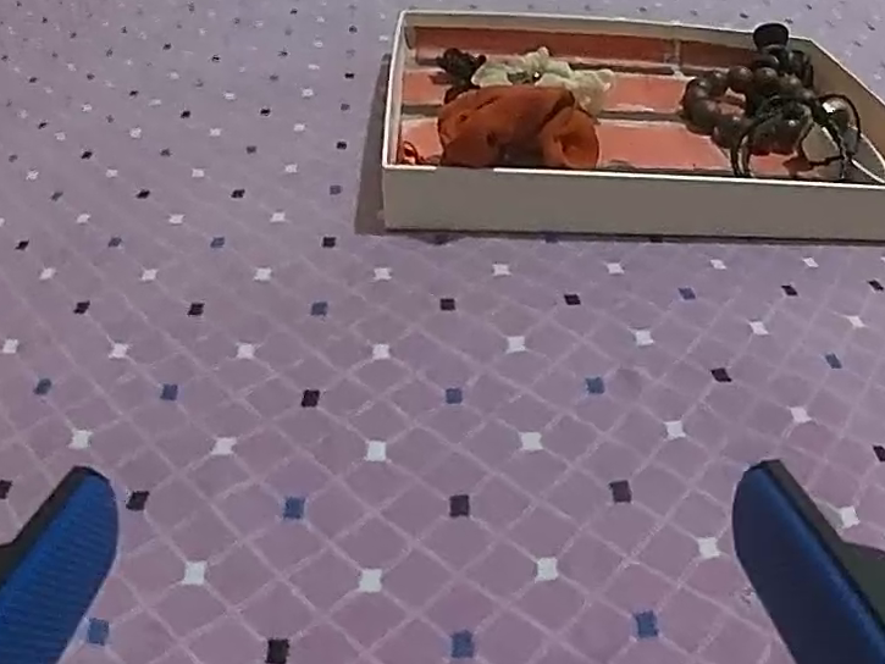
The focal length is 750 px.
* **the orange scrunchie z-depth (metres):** 0.337
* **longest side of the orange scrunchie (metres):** 0.075
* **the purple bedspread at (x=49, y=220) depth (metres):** 0.370
